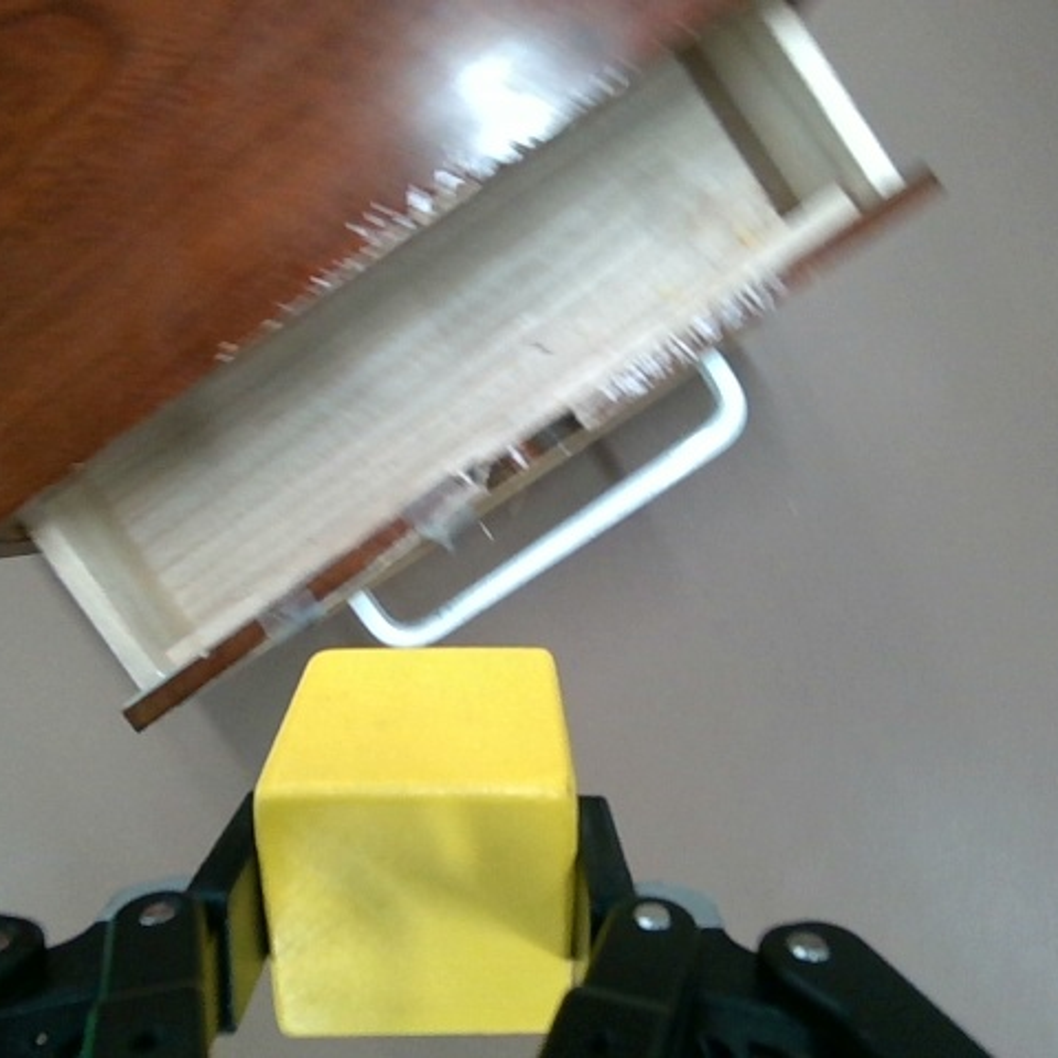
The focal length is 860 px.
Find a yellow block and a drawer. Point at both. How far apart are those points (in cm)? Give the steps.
Yellow block: at (417, 787), depth ≈ 13.1 cm
Drawer: at (519, 309), depth ≈ 34.5 cm
Difference across the image ≈ 13.1 cm
Depth difference = 34.5 - 13.1 = 21.4 cm
Distance = √(difference across the image² + depth difference²) = √(13.1² + 21.4²) = 25.1 cm
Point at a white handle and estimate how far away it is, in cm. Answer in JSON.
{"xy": [726, 424], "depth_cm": 32.4}
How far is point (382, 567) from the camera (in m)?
0.292
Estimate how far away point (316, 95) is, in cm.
25.6
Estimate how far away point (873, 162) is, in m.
0.290
